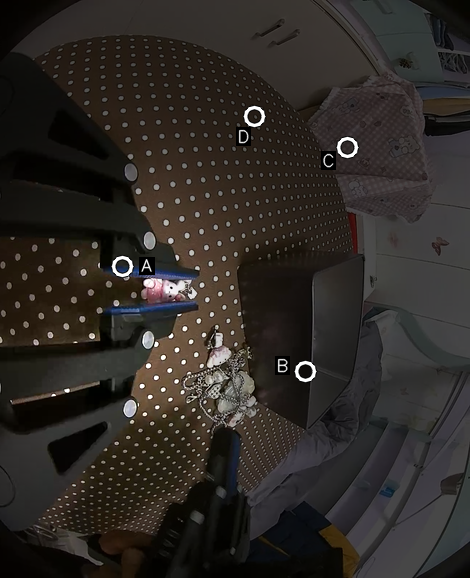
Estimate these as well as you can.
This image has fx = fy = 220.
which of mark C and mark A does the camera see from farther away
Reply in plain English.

Mark C is more distant.

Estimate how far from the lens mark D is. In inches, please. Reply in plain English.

Approximately 6.1 inches.

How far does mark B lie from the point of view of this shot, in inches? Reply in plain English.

Estimated at 5.7 inches.

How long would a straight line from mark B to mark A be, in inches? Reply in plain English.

That's roughly 5.2 inches.

